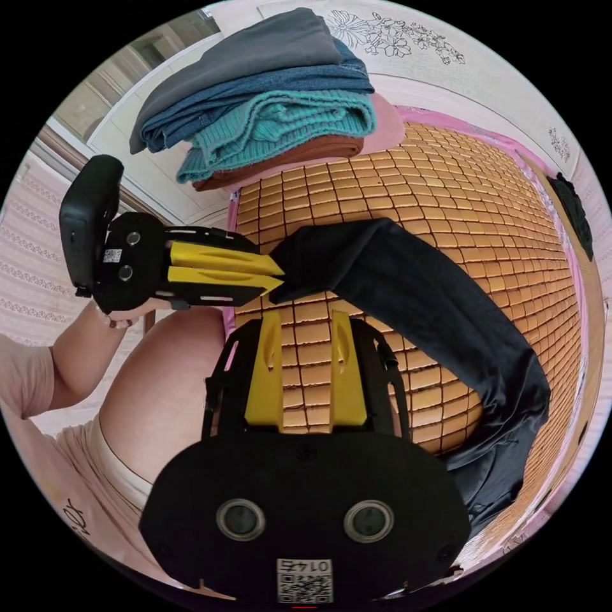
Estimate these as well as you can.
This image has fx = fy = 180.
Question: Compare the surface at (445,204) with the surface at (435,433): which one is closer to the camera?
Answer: In the depth comparison of the surface at (445,204) and the surface at (435,433), the closer one is the surface at (435,433).

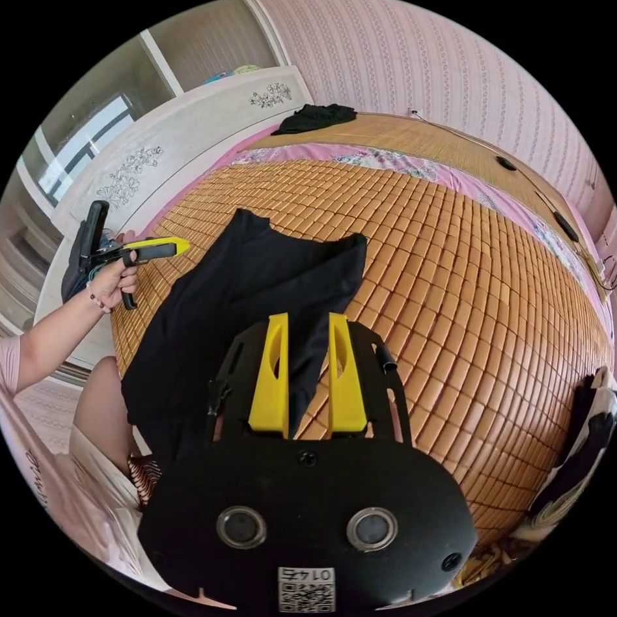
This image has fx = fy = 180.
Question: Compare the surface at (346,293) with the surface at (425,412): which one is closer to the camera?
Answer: In the depth comparison of the surface at (346,293) and the surface at (425,412), the closer one is the surface at (425,412).

